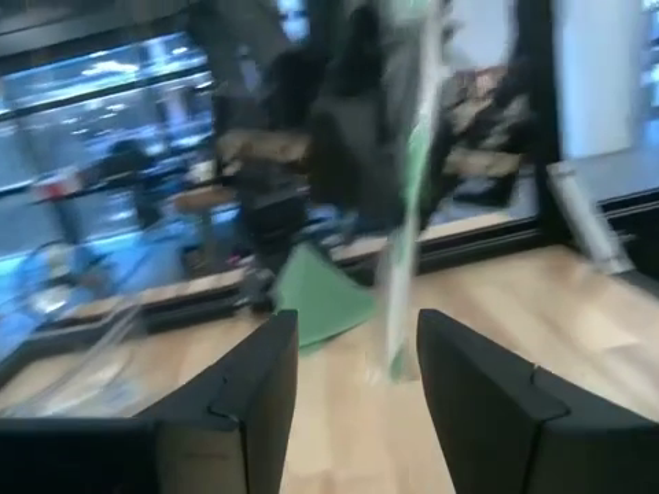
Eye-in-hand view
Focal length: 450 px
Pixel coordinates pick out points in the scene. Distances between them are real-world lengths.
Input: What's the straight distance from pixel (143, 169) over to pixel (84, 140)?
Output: 72.0 centimeters
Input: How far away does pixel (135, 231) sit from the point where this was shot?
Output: 388.0 centimeters
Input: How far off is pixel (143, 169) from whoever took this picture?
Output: 378.1 centimeters
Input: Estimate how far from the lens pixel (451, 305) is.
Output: 49.4 centimeters
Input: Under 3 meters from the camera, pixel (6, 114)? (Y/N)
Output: N
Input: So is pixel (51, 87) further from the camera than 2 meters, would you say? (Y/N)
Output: Y
